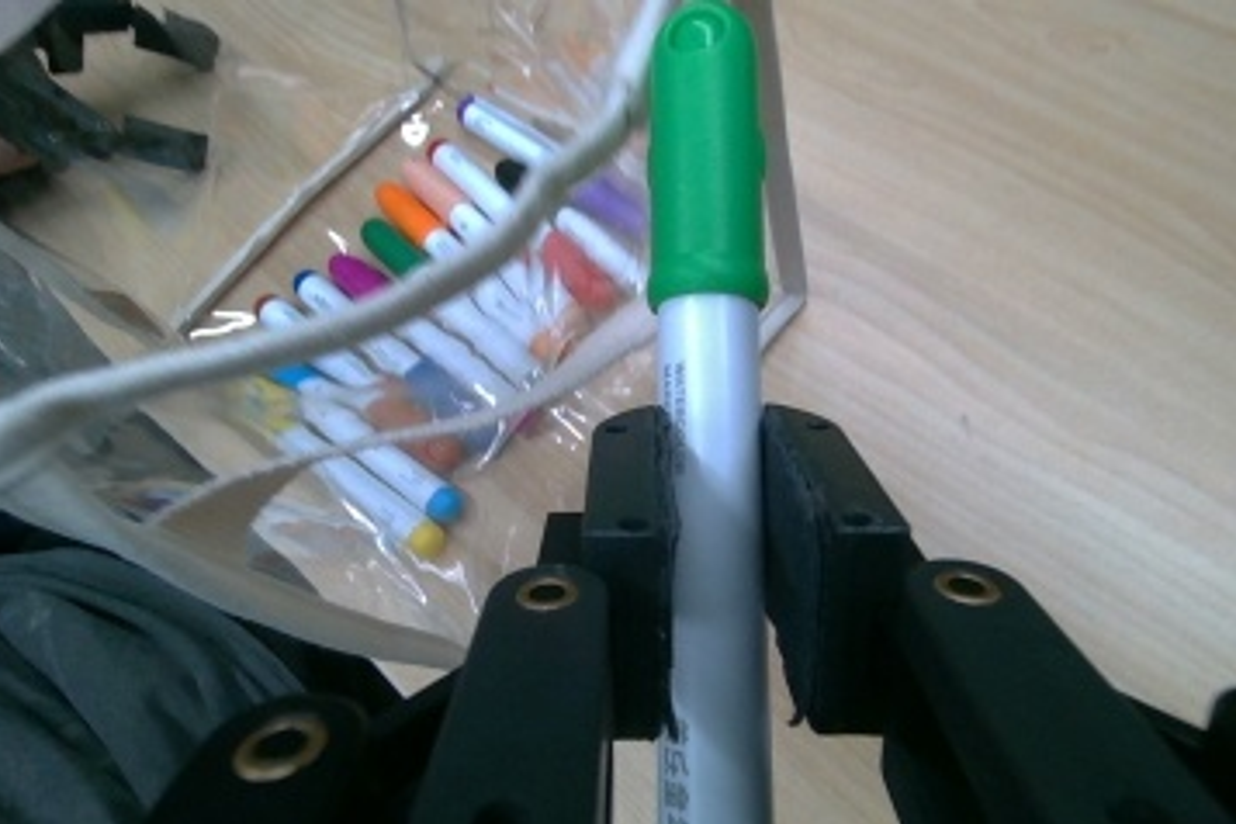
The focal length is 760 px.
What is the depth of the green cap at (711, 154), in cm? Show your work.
Actual size ≈ 1.7 cm
Opposite edges: (649, 154), (763, 154)
Size in the image = 763 - 649 = 114 px
Distance from the camera = focal length · actual size / size in the image = 760 · 1.7 / 114 = 11.3 cm
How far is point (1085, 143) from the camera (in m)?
0.333
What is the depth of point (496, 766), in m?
0.050
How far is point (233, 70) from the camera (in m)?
0.439
